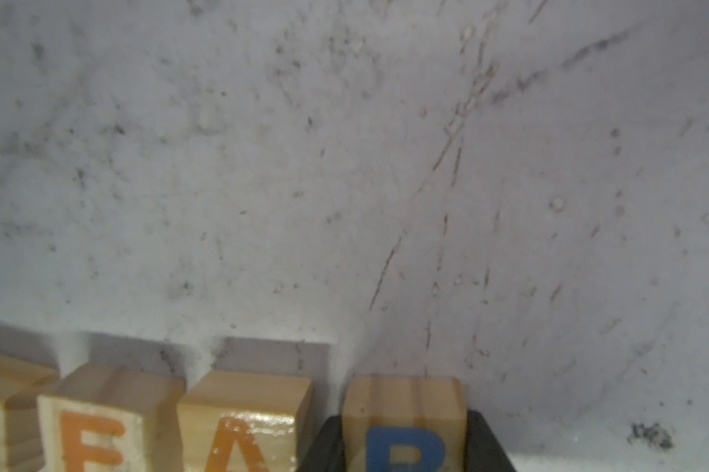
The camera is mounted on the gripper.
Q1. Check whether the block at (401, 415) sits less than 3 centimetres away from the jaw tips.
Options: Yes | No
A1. Yes

